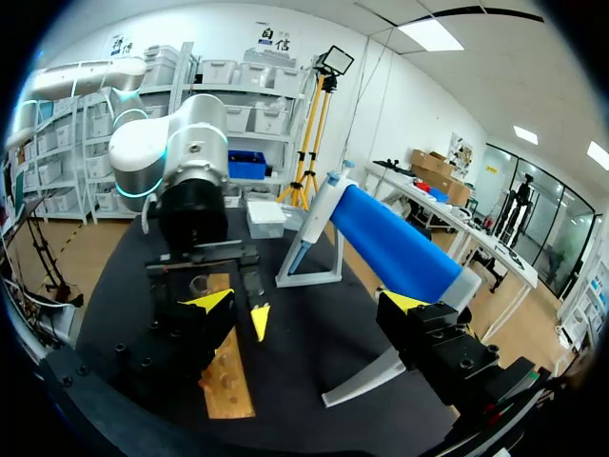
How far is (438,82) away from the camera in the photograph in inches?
91.54

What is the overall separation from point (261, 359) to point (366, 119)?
2.842 metres

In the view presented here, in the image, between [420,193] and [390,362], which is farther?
[420,193]

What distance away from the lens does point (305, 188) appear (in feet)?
6.975

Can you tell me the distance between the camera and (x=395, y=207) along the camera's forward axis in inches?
107.65

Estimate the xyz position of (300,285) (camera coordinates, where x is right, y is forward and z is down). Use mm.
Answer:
(-20, 457, 146)

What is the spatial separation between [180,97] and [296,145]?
1.180 meters

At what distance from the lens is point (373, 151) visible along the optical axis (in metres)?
2.711

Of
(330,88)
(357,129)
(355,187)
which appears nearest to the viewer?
(355,187)

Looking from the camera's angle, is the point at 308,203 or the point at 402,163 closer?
the point at 308,203

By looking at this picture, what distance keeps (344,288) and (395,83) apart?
3067 mm

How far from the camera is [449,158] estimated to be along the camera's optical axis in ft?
10.626

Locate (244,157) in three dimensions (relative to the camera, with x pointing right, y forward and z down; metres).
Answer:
(-0.702, 2.030, -0.709)

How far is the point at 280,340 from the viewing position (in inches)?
12.59

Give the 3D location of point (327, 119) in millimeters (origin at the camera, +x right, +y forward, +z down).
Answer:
(239, 2269, -1288)

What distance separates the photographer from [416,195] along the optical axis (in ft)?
5.627

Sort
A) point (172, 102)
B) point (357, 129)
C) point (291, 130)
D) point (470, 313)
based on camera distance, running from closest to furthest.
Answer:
point (470, 313)
point (172, 102)
point (291, 130)
point (357, 129)

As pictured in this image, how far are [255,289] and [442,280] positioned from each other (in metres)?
0.189

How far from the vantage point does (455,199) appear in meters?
2.539

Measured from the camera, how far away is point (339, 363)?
293mm

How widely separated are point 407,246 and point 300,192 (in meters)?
1.706

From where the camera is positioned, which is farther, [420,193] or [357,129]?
[357,129]

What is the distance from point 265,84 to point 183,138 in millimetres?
1699
